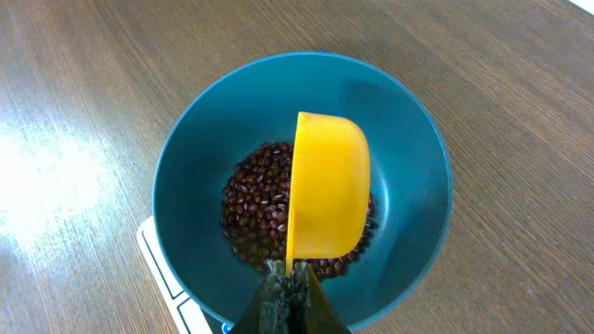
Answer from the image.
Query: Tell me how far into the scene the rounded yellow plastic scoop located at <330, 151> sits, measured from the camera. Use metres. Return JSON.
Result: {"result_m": 0.106}
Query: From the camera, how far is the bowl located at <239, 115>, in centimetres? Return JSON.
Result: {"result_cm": 22.8}
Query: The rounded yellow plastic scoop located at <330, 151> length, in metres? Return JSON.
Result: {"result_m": 0.053}
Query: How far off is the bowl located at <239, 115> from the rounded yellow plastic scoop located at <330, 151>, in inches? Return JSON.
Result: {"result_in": 5.4}
